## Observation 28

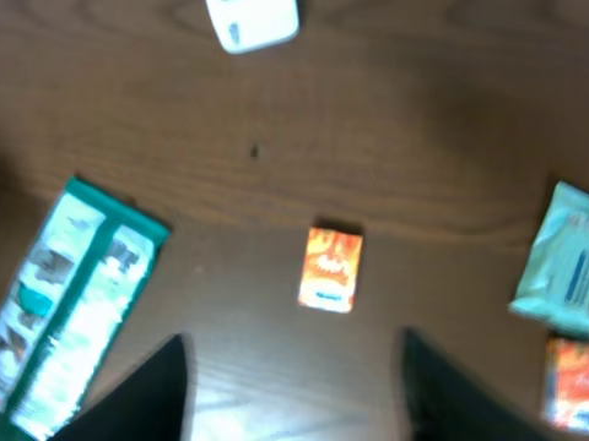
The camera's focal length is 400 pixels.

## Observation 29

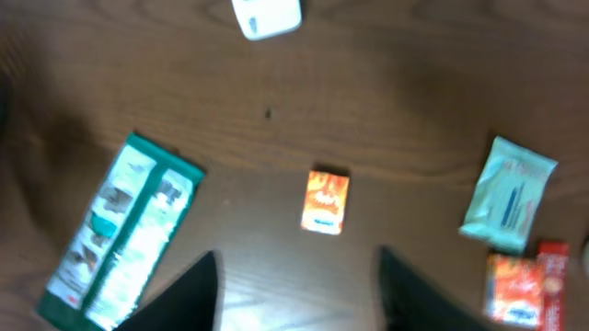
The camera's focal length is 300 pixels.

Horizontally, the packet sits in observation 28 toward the right.
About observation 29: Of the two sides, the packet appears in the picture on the right.
